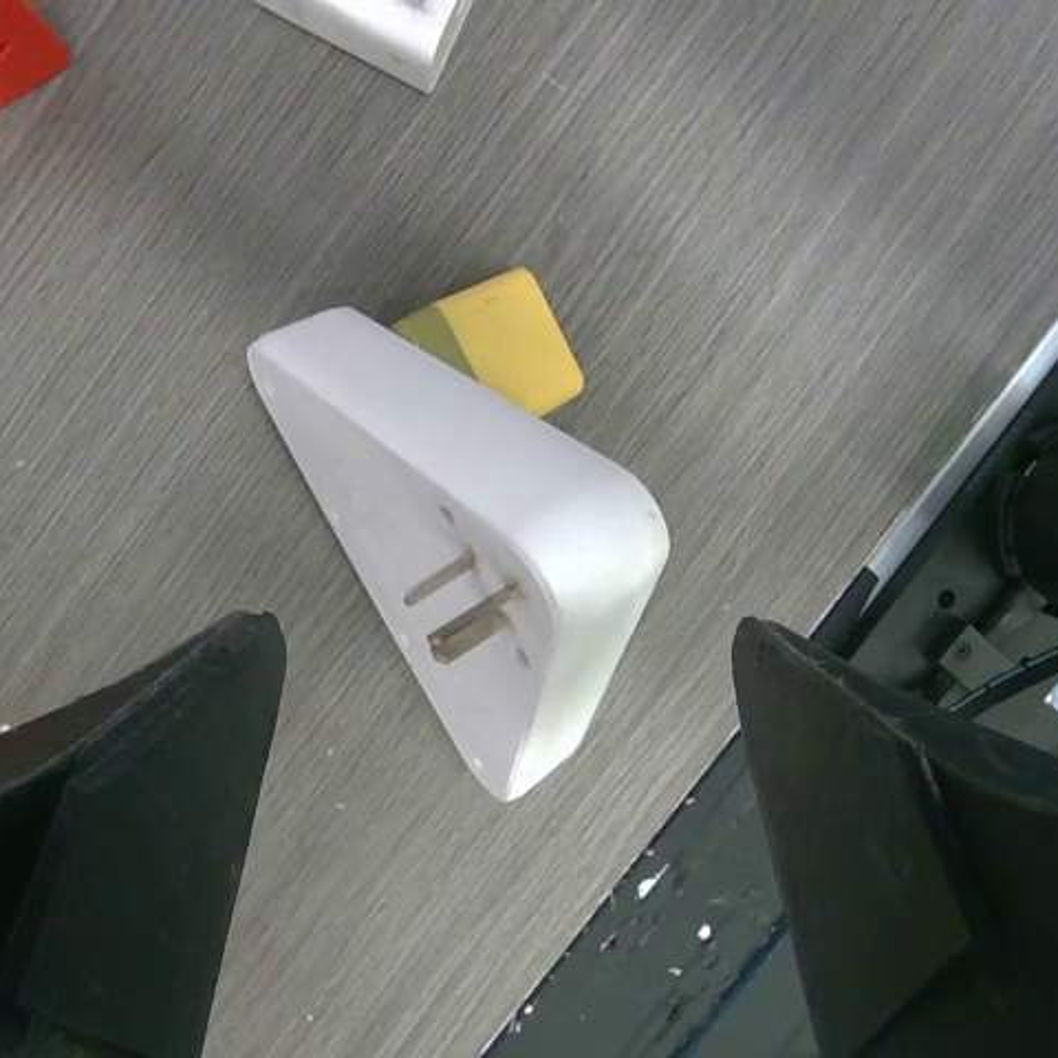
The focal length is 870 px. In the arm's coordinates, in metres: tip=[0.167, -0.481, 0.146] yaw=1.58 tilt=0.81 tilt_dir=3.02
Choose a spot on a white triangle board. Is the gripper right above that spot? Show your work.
White triangle board: pixel (508, 552)
Going straight down, the gripper lands at: (493, 617)
Error right in the image ≈ 0.002 m
Error up in the image ≈ 0.014 m
Image right, in the arm's axes = (cos(yaw), sin(yaw)) = (cos(1.58), sin(1.58)) = (-0.009, 1.000)
Image up, in the arm's axes = (-sin(yaw), cos(yaw)) = (-1.000, -0.009)
Move = error right × image right + error up × image up = 0.002 × (-0.009, 1.000) + 0.014 × (-1.000, -0.009) = (-0.014, 0.002) m
New position = tip + move = (0.167, -0.481) + (-0.014, 0.002) = (0.153, -0.479) m
Length of the move = √((-0.014)² + 0.002²) = 0.014 m
Lined up (within 0.02 m)? 0.014 < 0.02, so yes
